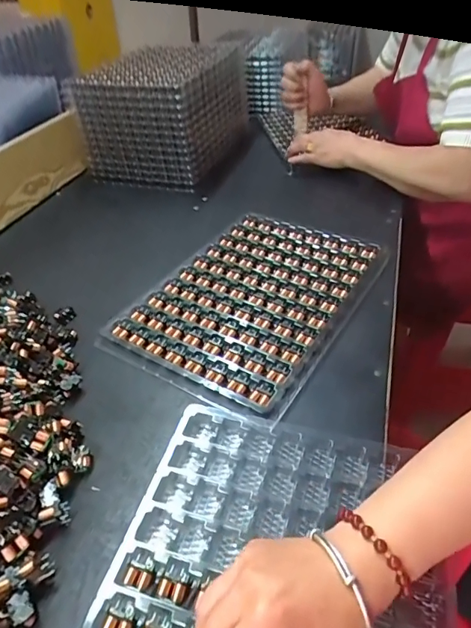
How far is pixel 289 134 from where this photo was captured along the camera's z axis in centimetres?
111.3

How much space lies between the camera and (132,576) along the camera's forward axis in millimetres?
330

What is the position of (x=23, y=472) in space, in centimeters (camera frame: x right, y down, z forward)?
(-17.8, 13.3, 37.8)

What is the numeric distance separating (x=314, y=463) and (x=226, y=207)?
61.2 cm

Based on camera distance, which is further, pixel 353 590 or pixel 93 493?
pixel 93 493

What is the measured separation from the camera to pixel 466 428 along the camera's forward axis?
31.8 cm

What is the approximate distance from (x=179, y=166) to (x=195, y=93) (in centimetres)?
13.8

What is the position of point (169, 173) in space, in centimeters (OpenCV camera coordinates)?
(-12.9, -27.5, 87.9)

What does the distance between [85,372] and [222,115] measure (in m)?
0.714

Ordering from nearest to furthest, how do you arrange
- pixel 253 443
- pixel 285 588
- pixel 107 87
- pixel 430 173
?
1. pixel 285 588
2. pixel 253 443
3. pixel 430 173
4. pixel 107 87

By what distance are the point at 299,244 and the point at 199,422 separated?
1.095 feet

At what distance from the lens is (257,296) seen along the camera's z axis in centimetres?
57.6

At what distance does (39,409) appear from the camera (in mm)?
432

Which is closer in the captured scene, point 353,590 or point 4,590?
point 353,590

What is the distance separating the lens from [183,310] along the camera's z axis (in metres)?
0.568

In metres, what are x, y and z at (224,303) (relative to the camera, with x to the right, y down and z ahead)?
(-0.014, -0.014, 0.572)

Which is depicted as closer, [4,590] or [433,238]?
[4,590]

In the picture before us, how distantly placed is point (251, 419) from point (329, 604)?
0.664 feet

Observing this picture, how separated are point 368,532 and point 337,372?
0.217m

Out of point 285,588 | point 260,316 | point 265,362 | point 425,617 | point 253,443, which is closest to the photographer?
point 285,588

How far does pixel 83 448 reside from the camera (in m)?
0.424

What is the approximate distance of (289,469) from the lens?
39.8 cm

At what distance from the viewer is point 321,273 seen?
603 mm
